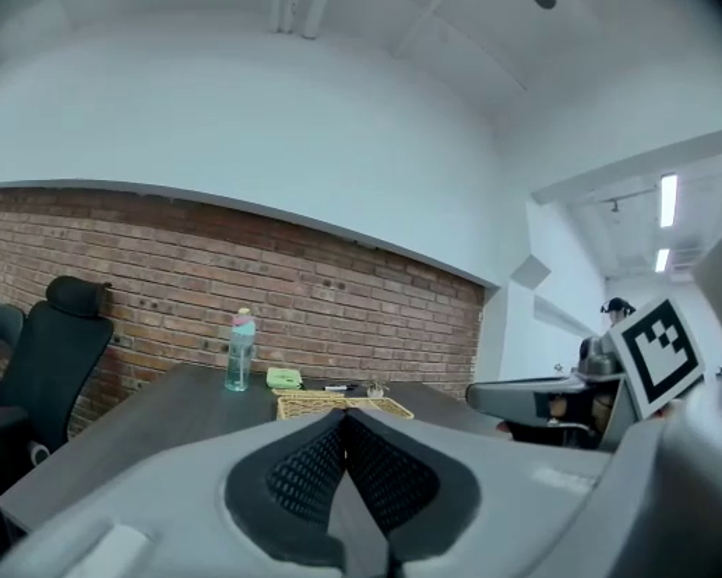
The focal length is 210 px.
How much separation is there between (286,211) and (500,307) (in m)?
1.412

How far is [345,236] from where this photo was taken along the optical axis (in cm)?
97.2

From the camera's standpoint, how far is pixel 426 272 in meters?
1.220

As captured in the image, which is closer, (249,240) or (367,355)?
(249,240)

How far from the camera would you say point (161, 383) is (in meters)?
0.446

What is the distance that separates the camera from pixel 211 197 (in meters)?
0.699

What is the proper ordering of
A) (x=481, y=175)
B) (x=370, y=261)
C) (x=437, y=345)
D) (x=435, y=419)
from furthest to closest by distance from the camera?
(x=481, y=175)
(x=437, y=345)
(x=370, y=261)
(x=435, y=419)

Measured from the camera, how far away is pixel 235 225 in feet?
2.711

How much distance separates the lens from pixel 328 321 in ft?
3.151

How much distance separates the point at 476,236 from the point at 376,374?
3.449ft

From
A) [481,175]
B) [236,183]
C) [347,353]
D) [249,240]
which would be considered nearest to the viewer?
[236,183]

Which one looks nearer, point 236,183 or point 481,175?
point 236,183

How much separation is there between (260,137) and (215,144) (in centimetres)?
19.3

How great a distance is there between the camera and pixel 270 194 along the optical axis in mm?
768

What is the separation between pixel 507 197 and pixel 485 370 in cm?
127.8

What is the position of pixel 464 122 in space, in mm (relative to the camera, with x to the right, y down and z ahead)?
(859, -1390, 1421)

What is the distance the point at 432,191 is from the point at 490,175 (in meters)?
0.800

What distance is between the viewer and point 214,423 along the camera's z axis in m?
0.368

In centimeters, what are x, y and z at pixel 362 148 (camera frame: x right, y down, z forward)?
(1.3, -70.7, 96.4)

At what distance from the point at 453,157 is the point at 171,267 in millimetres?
1725

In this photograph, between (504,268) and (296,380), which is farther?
(504,268)

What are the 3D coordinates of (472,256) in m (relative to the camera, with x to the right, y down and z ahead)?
(0.685, -0.208, 1.218)

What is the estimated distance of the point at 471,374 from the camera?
1329mm
